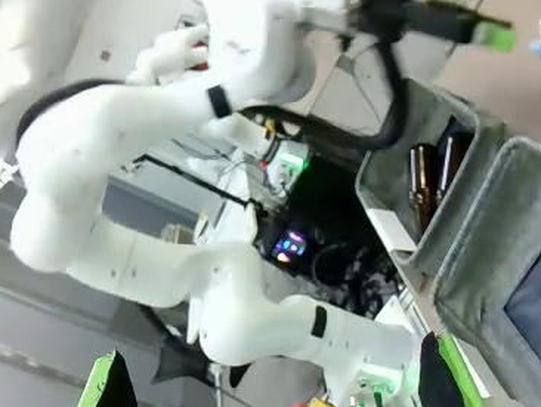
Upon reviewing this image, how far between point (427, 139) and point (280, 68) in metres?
0.329

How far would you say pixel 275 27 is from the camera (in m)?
0.560

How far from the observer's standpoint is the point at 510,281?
1.771 ft

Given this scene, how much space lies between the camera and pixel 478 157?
0.579 metres

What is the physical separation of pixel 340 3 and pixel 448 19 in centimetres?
11.3

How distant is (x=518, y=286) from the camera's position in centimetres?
53.7

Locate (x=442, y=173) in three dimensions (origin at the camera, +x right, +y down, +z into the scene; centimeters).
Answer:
(24.2, -4.3, 72.8)

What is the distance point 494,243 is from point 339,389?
50.3 centimetres

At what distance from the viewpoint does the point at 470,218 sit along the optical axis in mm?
531

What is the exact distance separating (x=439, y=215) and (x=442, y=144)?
214mm

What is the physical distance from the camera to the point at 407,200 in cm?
83.0

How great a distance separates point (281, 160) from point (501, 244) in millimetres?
1494

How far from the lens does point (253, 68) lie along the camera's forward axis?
574mm

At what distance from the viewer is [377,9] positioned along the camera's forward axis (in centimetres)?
53.4

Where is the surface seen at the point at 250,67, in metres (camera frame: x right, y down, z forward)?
(-0.022, -0.149, 0.575)

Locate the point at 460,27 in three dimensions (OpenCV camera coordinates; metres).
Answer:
(0.196, -0.183, 0.512)

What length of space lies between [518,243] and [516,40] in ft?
1.256

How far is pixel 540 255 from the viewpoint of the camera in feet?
1.729
